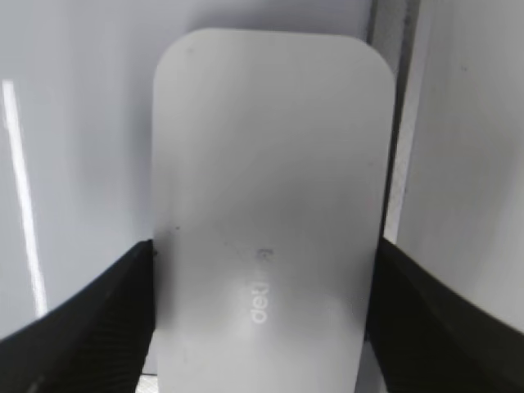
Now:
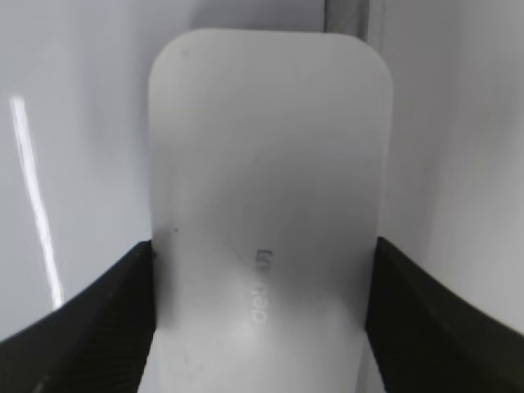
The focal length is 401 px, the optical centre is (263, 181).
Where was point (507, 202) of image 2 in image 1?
out of view
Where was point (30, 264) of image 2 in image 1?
out of view
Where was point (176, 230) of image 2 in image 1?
moved
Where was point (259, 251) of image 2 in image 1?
moved
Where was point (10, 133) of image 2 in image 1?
out of view
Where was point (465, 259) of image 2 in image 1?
out of view
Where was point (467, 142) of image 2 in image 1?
out of view
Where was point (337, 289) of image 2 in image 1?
moved
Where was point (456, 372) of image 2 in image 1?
on the gripper
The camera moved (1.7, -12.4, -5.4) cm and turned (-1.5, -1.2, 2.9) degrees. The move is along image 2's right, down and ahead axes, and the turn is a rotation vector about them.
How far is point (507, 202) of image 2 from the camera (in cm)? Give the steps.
In image 1: out of view, so can't triangulate
Depth ≈ 15.9 cm
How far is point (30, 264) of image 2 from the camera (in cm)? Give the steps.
In image 1: out of view, so can't triangulate
Depth ≈ 17.9 cm
